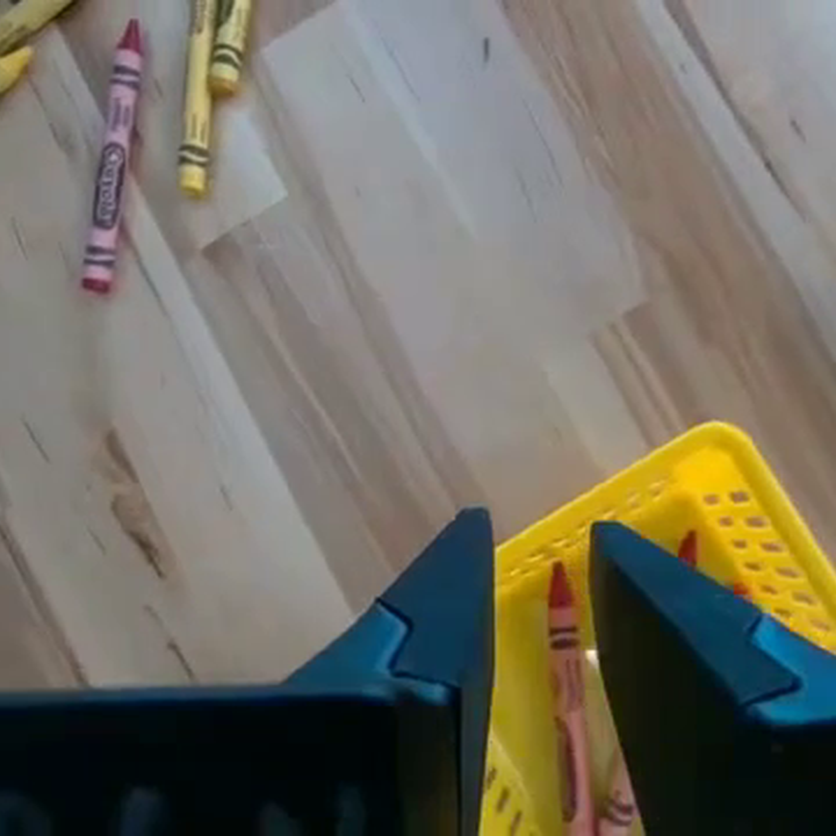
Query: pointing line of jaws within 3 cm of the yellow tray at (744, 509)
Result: No
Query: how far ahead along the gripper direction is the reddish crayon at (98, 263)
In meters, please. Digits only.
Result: 0.152
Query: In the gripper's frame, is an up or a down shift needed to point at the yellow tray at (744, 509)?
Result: down
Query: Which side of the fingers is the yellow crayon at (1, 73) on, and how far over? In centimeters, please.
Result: 17.7 to the left
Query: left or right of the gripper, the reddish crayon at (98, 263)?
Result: left
